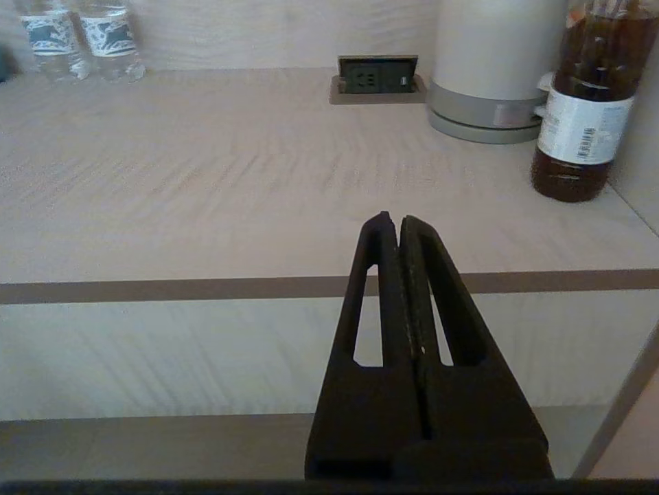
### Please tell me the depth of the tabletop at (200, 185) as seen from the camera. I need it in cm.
43.1

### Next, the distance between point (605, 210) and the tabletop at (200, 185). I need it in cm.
36.1

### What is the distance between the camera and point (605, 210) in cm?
35.0

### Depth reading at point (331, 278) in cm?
31.2

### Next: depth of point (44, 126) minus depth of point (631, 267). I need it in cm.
27.3

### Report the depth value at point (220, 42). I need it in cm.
70.9

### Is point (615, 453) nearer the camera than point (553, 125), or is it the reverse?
point (553, 125)

